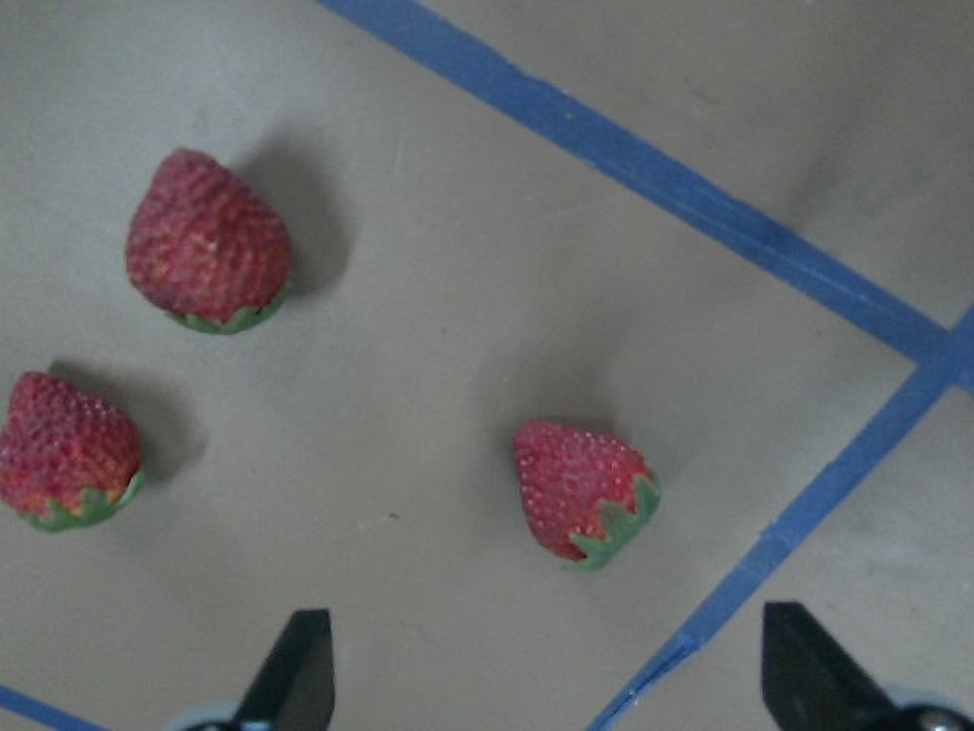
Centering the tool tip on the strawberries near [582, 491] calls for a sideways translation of 1cm right.
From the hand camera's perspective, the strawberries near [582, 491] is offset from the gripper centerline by 3cm up.
